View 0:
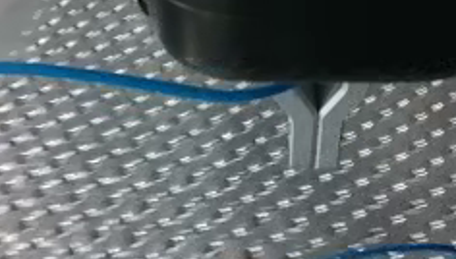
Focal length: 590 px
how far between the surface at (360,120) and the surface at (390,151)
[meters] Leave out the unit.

0.028

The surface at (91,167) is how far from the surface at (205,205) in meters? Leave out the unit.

0.073

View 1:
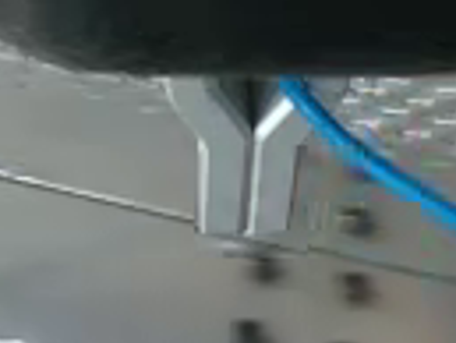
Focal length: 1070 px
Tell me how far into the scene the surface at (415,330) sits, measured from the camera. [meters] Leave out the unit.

0.352

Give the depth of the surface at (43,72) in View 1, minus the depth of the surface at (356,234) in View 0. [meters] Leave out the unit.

0.120

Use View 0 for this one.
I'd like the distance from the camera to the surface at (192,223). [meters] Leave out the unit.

0.311

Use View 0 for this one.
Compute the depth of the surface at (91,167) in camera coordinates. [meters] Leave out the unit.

0.342

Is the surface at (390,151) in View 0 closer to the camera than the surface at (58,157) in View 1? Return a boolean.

True

